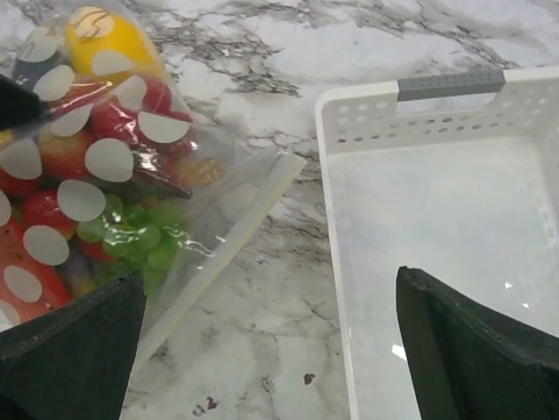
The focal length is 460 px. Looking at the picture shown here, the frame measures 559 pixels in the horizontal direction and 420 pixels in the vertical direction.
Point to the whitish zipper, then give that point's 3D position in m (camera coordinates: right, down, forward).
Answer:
(228,254), at (-0.032, 0.028, 0.285)

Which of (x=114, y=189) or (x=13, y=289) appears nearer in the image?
(x=114, y=189)

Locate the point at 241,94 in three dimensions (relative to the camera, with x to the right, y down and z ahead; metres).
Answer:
(-0.037, -0.112, 0.447)

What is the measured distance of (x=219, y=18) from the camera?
0.48 m

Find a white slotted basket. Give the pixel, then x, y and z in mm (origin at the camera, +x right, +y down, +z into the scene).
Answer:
(449, 86), at (126, -92, 338)

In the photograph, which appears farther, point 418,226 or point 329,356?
point 418,226

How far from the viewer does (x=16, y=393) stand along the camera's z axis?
0.08 meters

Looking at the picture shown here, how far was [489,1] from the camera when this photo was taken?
18.20 inches

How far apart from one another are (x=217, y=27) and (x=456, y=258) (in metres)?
0.33

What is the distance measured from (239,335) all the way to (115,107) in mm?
201

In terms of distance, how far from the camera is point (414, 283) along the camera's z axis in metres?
0.13

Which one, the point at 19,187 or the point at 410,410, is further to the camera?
the point at 410,410

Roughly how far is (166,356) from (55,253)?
0.423 ft

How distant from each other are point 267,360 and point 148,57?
247mm

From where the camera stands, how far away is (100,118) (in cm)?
27.2

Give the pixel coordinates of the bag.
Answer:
[88, 196]

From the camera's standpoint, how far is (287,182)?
26.6 centimetres

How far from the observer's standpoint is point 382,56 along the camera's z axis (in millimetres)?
450

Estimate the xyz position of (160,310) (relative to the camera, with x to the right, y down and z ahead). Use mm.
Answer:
(-81, 68, 311)

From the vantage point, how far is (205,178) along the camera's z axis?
0.27 meters
